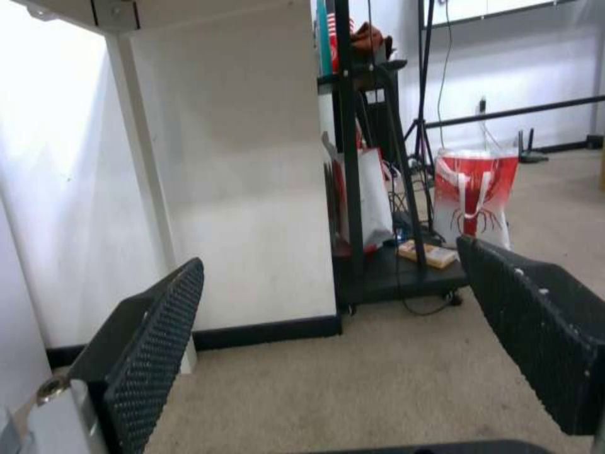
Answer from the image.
For pixel (527, 62) versus pixel (372, 306), closer to the camera is pixel (372, 306).
The camera's distance to pixel (533, 176) comes out to 7ft.
Pixel (406, 52) sits 9ft from the camera.
Seen from the camera, pixel (495, 72) lies at a depth of 9ft.
The vector from pixel (460, 360) to pixel (372, 306) has a length of 1ft.
The depth at pixel (167, 131) is 3ft.
